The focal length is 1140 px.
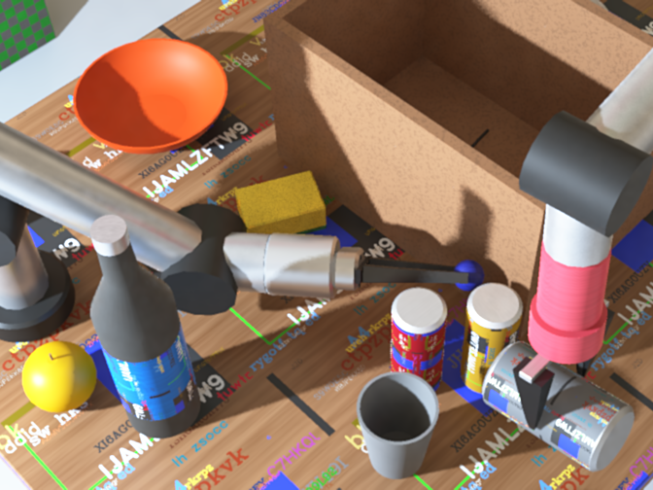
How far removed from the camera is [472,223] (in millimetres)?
1149

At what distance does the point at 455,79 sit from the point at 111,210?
536 millimetres

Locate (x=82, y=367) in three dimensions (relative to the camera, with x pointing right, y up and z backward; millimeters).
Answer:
(-246, -123, -1154)

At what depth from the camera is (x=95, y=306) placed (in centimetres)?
101.9

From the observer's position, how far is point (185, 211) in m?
1.197

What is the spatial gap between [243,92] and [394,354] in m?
0.473

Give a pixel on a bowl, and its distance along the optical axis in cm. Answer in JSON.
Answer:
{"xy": [150, 95], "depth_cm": 145.1}

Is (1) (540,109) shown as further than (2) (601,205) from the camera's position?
Yes

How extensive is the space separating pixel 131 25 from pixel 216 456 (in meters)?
1.593

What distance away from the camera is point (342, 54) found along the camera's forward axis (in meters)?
1.339

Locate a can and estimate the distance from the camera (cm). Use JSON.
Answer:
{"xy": [419, 334], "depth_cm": 107.7}

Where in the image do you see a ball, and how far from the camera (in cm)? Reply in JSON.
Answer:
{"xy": [473, 274], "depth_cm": 114.5}

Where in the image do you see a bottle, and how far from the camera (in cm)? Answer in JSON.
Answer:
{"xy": [142, 337], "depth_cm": 101.6}

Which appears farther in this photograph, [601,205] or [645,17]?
[645,17]

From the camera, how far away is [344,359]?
121.2cm

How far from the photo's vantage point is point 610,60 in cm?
122.3

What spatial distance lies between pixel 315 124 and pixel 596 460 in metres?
0.508

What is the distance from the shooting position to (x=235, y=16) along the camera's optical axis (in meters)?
1.541

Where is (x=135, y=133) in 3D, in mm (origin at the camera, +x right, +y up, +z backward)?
(-235, 137, -1413)

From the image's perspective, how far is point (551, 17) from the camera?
1252 mm
